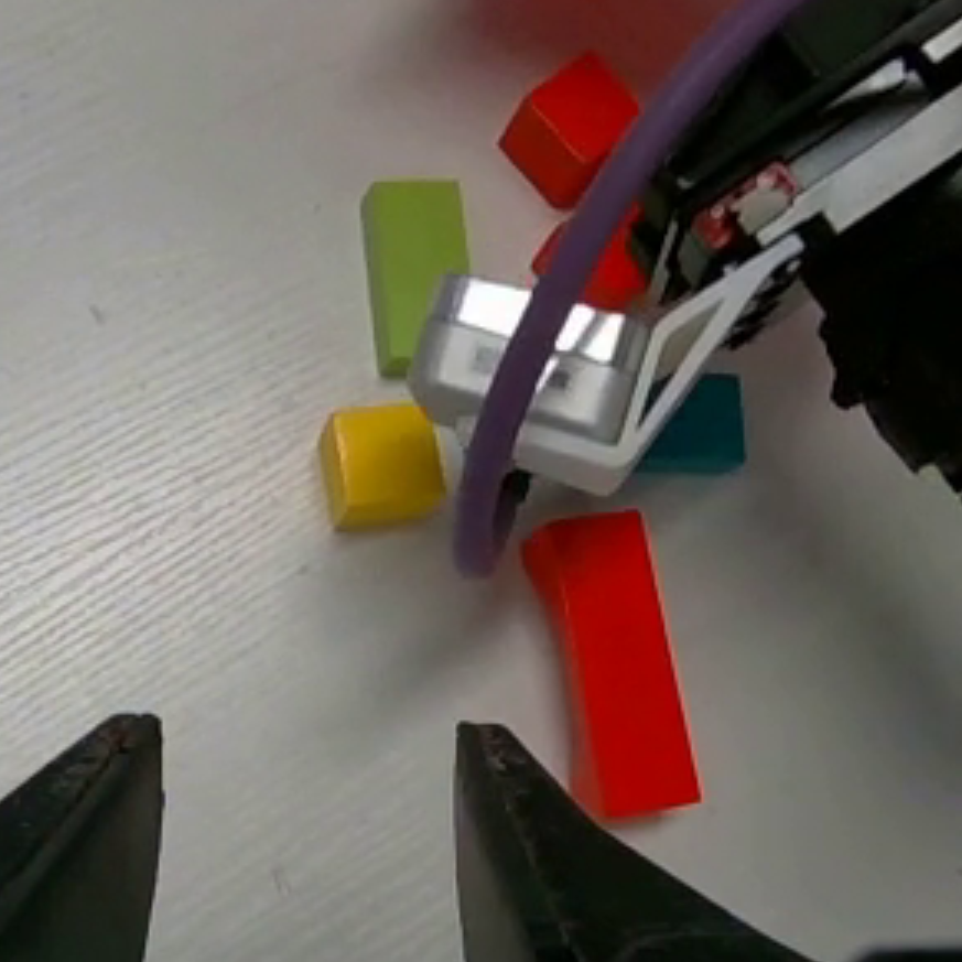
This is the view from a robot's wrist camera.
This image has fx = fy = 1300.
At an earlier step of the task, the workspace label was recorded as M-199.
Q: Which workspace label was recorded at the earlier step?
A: M-199
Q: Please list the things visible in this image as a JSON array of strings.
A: ["red blocks", "green block", "yellow block", "teal block", "silver and white device", "purple cable", "dark gripper fingers", "pale surface"]
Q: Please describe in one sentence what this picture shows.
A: Several coloured blocks lie on a pale surface beneath a silver and white device with a purple cable, while two dark gripper fingers are visible at the bottom edge.
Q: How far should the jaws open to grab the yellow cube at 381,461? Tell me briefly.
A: That'd be about 29 millimetres.
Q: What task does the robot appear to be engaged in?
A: Handling coloured blocks
